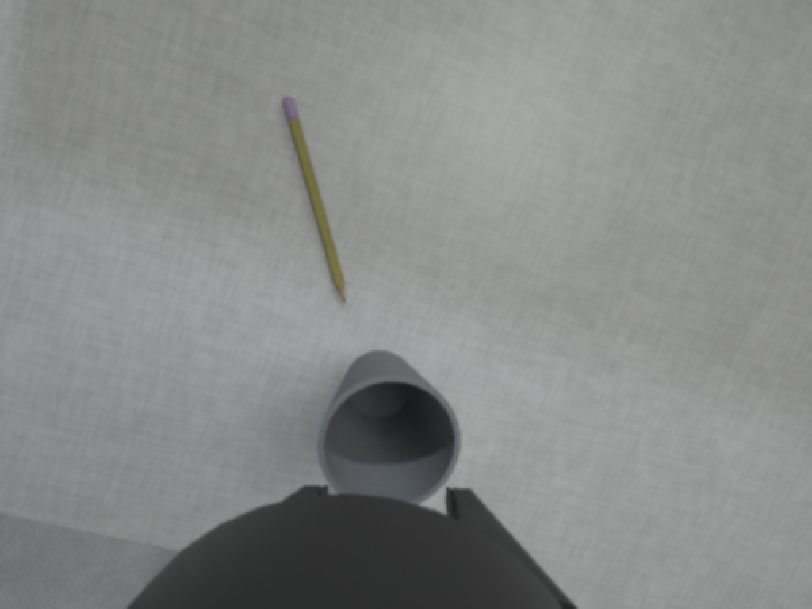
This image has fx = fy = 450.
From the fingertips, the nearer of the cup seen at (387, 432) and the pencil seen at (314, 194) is the cup.
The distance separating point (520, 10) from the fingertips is 11.9 inches.
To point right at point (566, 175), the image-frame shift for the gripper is up.
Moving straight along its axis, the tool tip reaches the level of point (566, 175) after 7.1 inches.
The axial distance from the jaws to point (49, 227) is 5.3 inches.
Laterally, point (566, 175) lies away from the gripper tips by 4.4 inches to the right.
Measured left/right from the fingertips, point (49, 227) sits 8.5 inches to the left.
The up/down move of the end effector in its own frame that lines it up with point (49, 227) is 3.9 inches up.
